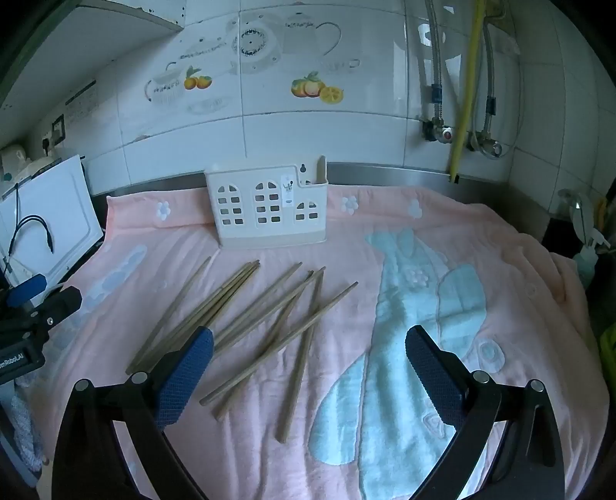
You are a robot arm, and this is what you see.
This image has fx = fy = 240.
the surface at x=258, y=366 vs the surface at x=131, y=131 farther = The surface at x=131, y=131.
sensor-to-surface at x=405, y=261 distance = 36.9 cm.
the surface at x=364, y=113 depth value = 39.1 cm.
lens-to-surface at x=287, y=445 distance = 15.6 cm.
